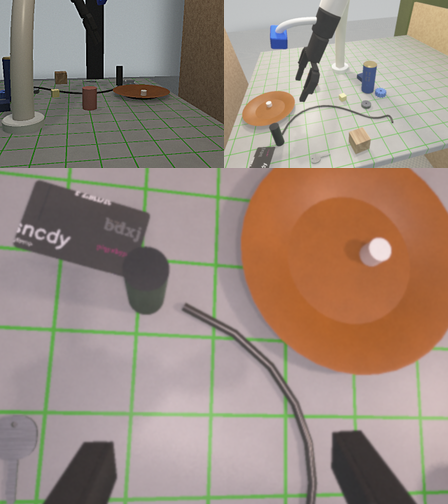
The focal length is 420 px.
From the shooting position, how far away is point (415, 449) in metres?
0.333

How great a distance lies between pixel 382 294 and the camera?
1.120 feet

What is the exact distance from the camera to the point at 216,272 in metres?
0.323

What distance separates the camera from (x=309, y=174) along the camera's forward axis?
33.4cm

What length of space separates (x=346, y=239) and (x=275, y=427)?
16.3 cm

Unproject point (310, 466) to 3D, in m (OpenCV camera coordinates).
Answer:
(0.063, 0.095, 0.310)

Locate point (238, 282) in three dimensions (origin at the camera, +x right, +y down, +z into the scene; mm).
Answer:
(11, -42, 325)

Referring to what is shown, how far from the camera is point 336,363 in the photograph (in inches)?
12.34

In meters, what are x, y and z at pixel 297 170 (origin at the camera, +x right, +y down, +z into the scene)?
(0.059, -0.133, 0.331)

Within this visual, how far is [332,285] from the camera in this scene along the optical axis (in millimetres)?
334

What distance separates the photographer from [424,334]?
0.332m

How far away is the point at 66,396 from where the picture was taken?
292mm

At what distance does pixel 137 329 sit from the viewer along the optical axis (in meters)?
0.306

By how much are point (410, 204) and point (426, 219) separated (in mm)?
19
